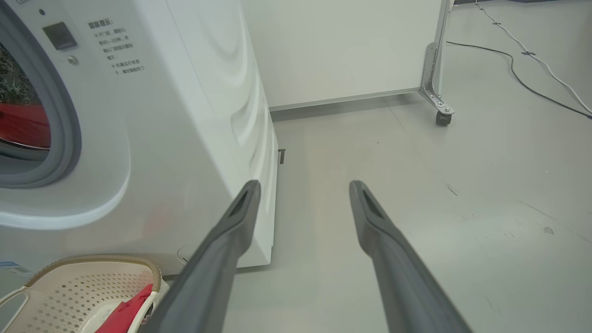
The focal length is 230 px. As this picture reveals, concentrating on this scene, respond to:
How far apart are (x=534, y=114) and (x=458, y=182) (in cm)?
49.0

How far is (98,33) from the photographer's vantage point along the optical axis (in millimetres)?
190

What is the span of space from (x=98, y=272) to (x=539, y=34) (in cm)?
228.9

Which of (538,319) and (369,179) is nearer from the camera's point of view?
(538,319)

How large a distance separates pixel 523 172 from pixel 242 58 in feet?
2.56

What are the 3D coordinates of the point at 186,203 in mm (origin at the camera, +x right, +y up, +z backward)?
(-159, -33, -333)

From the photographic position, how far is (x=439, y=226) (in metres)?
0.51

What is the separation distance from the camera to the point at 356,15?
0.68 meters

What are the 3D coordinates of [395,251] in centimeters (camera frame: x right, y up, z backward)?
(3.5, -2.4, -7.7)

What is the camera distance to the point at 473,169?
618 millimetres

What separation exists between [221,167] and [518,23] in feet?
7.45

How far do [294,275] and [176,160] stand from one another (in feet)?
1.08

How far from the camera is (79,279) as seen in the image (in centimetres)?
42.9

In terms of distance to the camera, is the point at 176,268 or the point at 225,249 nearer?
the point at 225,249

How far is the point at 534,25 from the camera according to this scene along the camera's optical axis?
1.40m

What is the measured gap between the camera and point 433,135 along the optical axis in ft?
2.47

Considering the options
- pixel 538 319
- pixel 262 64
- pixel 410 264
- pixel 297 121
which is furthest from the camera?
pixel 297 121

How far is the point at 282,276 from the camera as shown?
475 mm

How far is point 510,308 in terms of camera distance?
371 millimetres

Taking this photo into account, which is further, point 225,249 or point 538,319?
point 538,319

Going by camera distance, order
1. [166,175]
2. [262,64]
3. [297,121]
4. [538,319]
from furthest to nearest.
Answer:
[297,121] → [262,64] → [538,319] → [166,175]

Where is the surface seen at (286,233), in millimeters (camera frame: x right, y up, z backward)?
(-19, -127, -555)

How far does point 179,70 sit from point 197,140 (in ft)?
0.24
